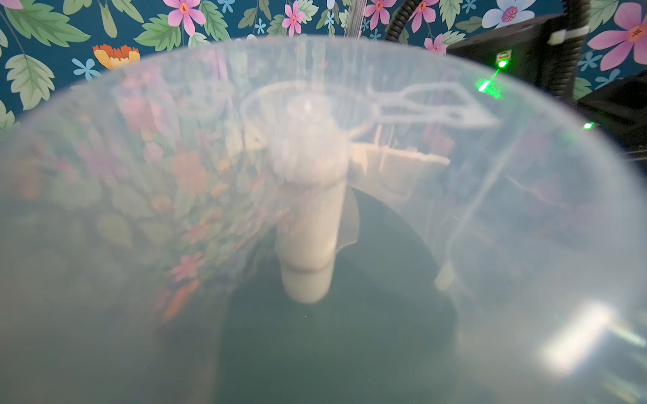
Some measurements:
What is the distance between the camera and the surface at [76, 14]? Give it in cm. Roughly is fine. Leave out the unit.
33
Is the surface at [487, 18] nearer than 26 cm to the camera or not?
No
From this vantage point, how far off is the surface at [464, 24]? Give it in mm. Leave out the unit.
520
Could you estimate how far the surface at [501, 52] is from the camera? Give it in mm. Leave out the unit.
149
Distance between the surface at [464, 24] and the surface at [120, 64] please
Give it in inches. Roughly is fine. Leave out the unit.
28
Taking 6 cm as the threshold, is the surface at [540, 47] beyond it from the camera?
Yes
